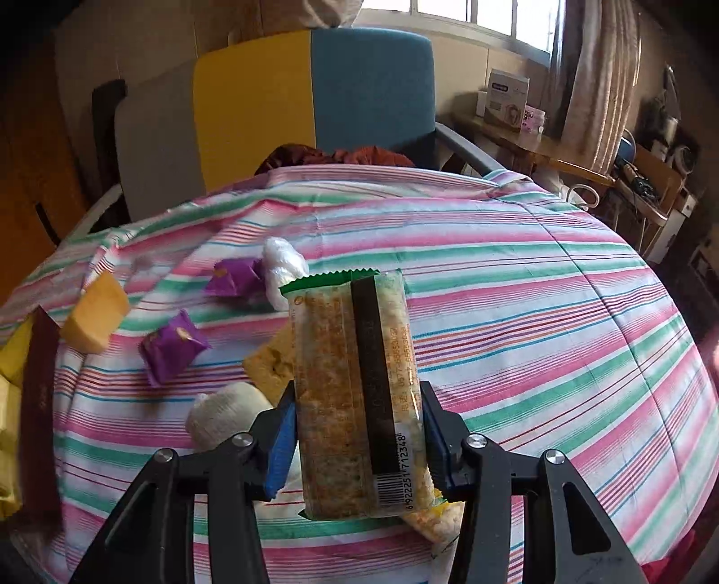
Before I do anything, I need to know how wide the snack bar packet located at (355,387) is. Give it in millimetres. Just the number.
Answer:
47
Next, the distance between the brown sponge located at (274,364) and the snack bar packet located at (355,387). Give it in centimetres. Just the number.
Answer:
8.5
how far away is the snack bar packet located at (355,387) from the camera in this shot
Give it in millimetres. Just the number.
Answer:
98
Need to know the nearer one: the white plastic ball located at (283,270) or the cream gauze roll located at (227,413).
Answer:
cream gauze roll
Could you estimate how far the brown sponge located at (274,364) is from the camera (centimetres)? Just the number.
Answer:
16.6
